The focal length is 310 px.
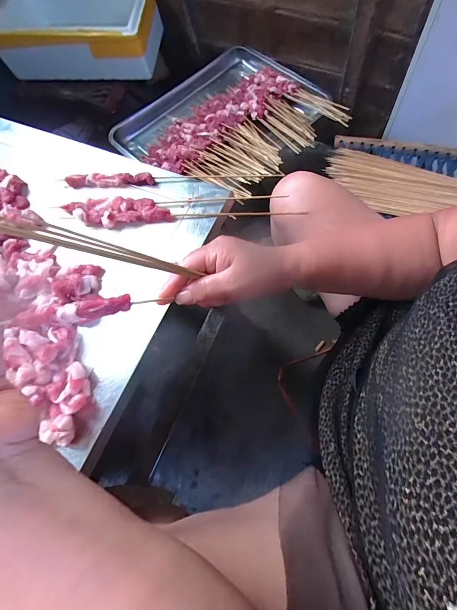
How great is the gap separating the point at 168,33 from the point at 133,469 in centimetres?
113.9

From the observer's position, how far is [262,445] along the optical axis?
80.7 cm

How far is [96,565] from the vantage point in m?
0.195

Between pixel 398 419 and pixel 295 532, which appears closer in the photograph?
pixel 398 419

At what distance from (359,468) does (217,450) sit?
564 mm

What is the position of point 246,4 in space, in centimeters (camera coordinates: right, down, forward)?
(4.5, -76.2, 65.5)

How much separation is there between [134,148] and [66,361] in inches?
21.83

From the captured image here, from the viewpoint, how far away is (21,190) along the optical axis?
39.8 cm

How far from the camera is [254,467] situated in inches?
31.43

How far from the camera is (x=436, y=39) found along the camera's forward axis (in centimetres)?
52.0

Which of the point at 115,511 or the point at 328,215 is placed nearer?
the point at 115,511

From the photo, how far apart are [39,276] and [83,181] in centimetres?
12.9

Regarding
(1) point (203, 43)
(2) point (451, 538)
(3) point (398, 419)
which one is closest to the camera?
(2) point (451, 538)

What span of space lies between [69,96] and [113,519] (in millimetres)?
869

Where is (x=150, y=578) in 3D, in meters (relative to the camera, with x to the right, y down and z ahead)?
(-0.036, 0.136, 0.200)

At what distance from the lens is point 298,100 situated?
0.638 meters

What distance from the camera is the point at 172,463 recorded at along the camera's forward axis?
0.800 metres

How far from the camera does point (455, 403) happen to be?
0.192 meters

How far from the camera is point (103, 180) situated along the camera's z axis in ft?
1.253

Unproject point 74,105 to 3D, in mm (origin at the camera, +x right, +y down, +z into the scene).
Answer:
(-376, -504, 754)

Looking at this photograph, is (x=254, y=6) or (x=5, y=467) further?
(x=254, y=6)

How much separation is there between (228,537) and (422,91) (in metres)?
0.895

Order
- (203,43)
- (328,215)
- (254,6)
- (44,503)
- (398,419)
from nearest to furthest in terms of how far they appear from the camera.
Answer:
(44,503) → (398,419) → (328,215) → (254,6) → (203,43)
